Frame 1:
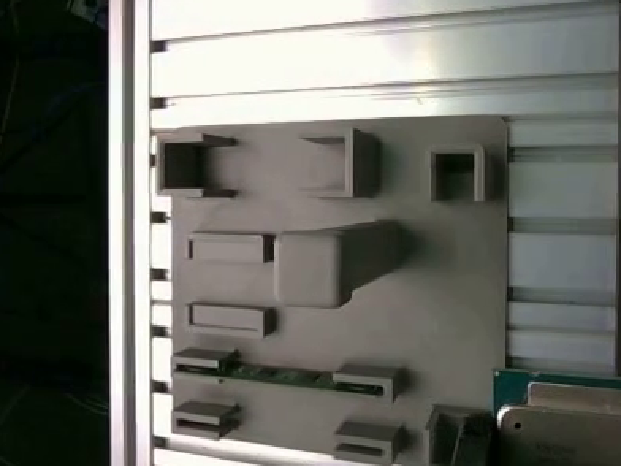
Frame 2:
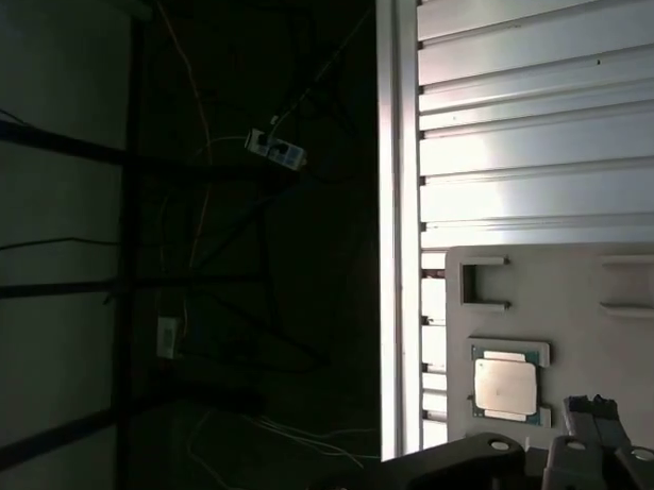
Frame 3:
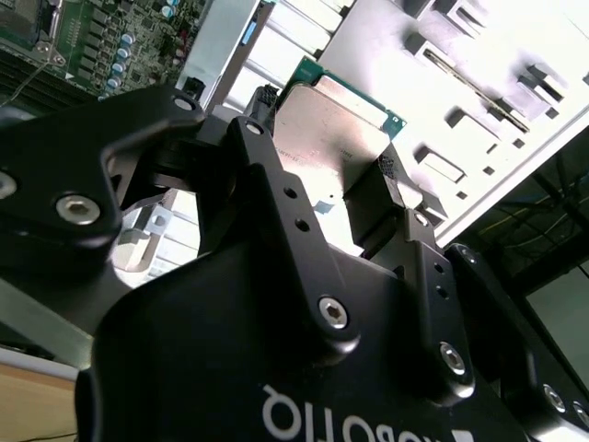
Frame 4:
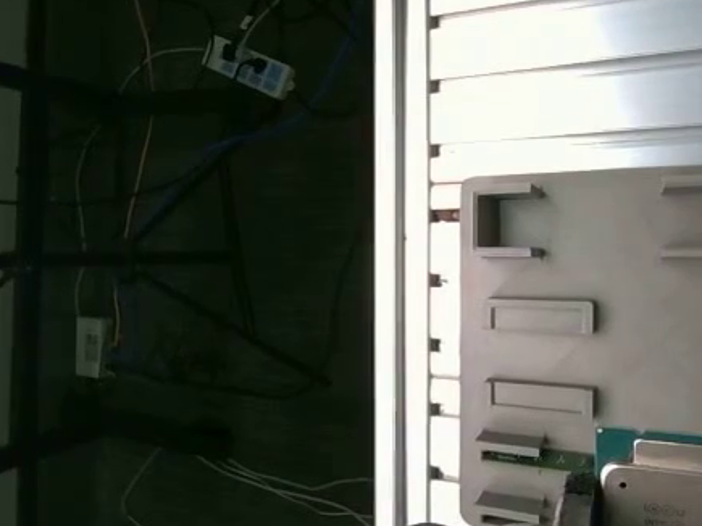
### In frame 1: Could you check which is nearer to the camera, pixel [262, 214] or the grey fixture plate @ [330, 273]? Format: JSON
{"answer": "grey fixture plate @ [330, 273]"}

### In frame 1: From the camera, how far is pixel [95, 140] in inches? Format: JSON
{"answer_in": 55.0}

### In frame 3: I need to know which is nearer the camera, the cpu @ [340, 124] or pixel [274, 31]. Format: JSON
{"answer": "cpu @ [340, 124]"}

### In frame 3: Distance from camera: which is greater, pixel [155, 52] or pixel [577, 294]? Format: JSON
{"answer": "pixel [577, 294]"}

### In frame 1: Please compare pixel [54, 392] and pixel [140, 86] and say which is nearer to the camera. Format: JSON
{"answer": "pixel [140, 86]"}

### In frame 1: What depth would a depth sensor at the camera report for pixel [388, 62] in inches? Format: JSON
{"answer_in": 13.7}

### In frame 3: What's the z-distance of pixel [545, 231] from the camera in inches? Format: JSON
{"answer_in": 62.0}

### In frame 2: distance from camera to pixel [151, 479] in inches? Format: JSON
{"answer_in": 54.5}

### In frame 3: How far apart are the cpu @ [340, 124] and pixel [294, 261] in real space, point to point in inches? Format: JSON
{"answer_in": 3.5}

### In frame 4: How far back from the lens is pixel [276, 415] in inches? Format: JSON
{"answer_in": 49.7}

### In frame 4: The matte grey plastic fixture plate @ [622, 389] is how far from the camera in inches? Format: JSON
{"answer_in": 12.8}

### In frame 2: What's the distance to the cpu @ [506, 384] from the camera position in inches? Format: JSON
{"answer_in": 11.4}

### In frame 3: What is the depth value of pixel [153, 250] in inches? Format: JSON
{"answer_in": 10.8}

